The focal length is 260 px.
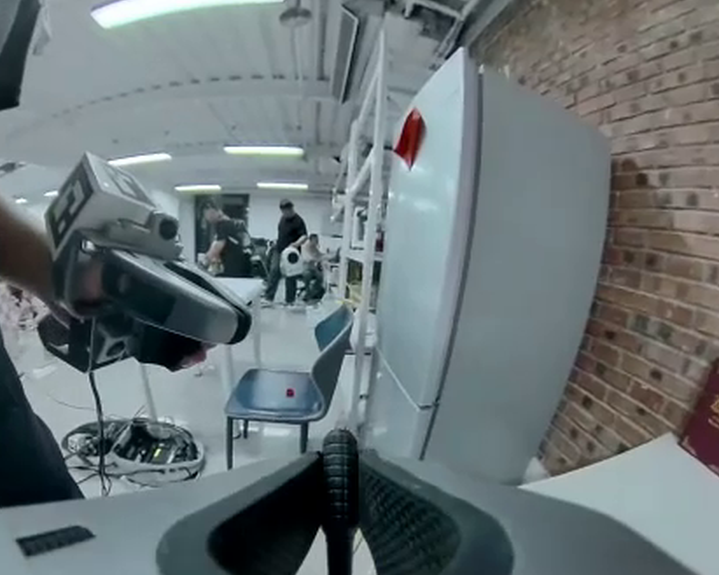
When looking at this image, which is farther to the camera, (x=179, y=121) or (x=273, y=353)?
(x=179, y=121)

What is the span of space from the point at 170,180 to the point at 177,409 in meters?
3.854

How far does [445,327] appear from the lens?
1.860ft

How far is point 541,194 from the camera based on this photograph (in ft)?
1.829

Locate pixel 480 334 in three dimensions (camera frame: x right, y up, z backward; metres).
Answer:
(0.286, -0.107, -0.593)

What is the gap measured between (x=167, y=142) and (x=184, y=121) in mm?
714

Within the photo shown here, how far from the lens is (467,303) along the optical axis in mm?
571

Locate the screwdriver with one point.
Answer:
(336, 479)

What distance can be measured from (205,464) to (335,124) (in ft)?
12.822

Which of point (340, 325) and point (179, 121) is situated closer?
point (340, 325)

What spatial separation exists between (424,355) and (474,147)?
18.63 inches

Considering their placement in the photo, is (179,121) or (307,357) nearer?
(307,357)

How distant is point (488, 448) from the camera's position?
26.88 inches

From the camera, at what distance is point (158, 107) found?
7.862ft

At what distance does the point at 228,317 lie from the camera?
0.153 meters

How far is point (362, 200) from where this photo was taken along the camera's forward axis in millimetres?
1789

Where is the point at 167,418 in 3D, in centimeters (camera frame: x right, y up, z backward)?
(-111.6, -73.8, -119.9)

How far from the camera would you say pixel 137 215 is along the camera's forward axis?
0.564 ft
